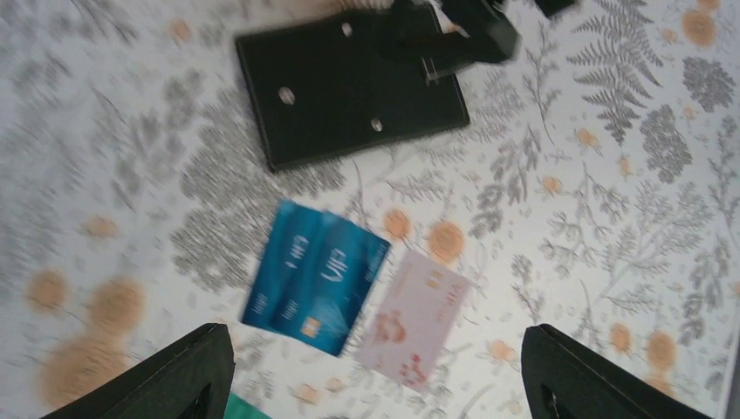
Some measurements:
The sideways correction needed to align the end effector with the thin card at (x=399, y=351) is 1.6 cm to the right.
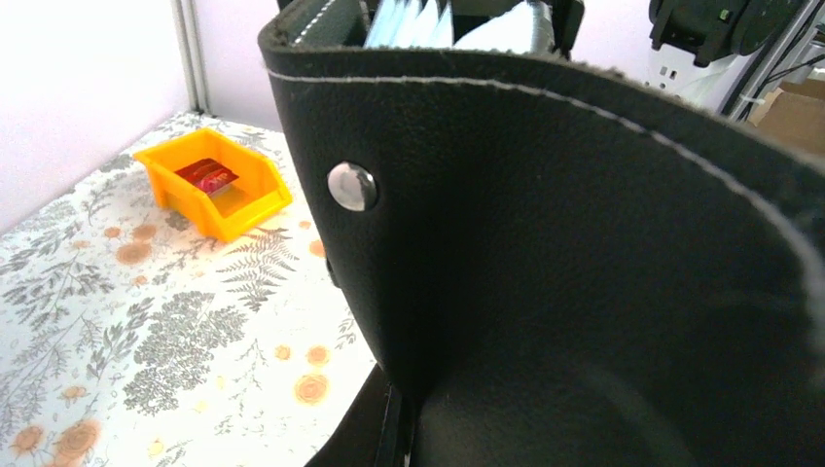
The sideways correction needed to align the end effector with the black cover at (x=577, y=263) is 1.8 cm to the right.
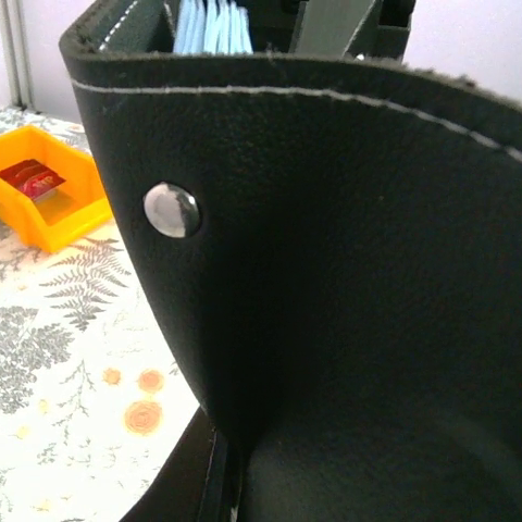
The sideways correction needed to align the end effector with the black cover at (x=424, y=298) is 1.8 cm to the right.
